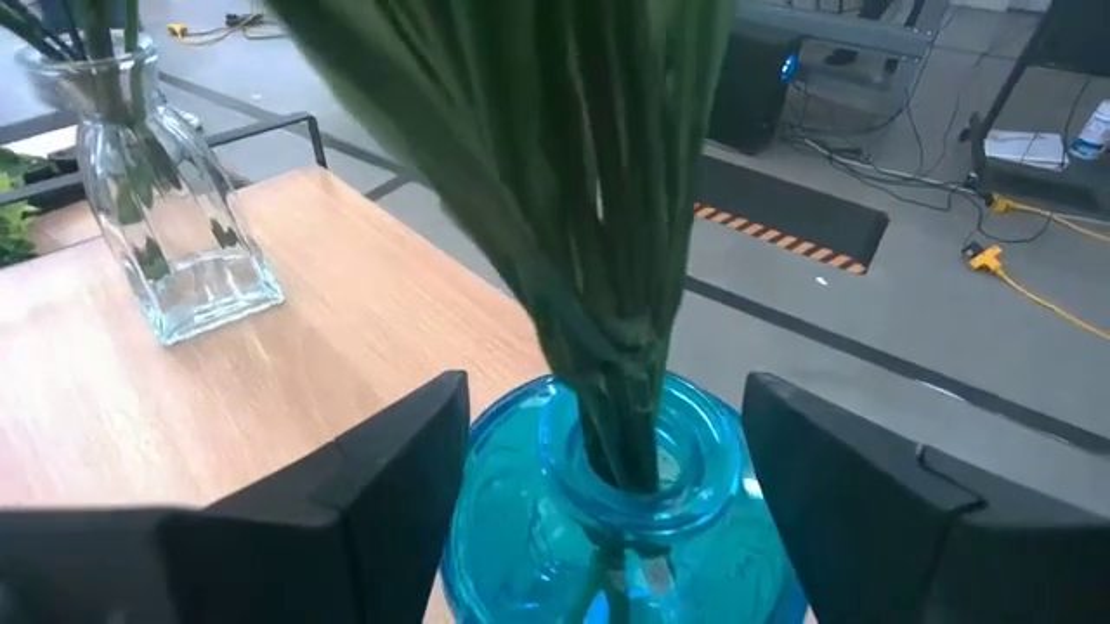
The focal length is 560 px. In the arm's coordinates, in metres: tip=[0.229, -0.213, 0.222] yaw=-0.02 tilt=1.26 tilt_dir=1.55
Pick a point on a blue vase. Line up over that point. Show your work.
Blue vase: at (573, 552)
Going straight down, the gripper lands at: (608, 402)
Offset right in the image: about -0.008 m
Offset up in the image: about -0.022 m
Image right, in the arm's axes = (cos(yaw), sin(yaw)) = (cos(-0.02), sin(-0.02)) = (1.000, -0.020)
Image up, in the arm's axes = (-sin(yaw), cos(yaw)) = (0.020, 1.000)
Move = offset right * image right + offset up * image up = -0.008 * (1.000, -0.020) + (-0.022) * (0.020, 1.000) = (-0.008, -0.022) m
Goal = tip + move = (0.229, -0.213) + (-0.008, -0.022) = (0.221, -0.235) m
Distance to move = sqrt((-0.008)^2 + (-0.022)^2) = 0.023 m
Already lined up (within 0.02 m)? 0.023 >= 0.02, so no
